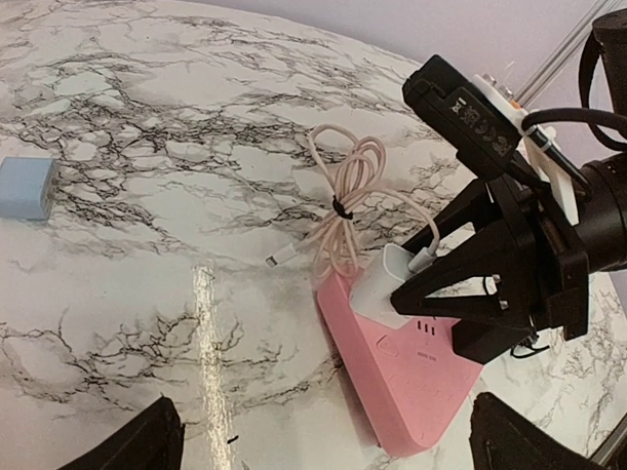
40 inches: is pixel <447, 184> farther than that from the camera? No
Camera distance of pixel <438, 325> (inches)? 9.2 inches
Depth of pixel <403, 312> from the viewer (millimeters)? 191 millimeters
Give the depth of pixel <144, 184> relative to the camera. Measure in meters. 0.244 meters
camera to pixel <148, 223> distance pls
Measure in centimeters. 22.9 centimeters
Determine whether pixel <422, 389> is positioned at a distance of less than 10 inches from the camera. Yes
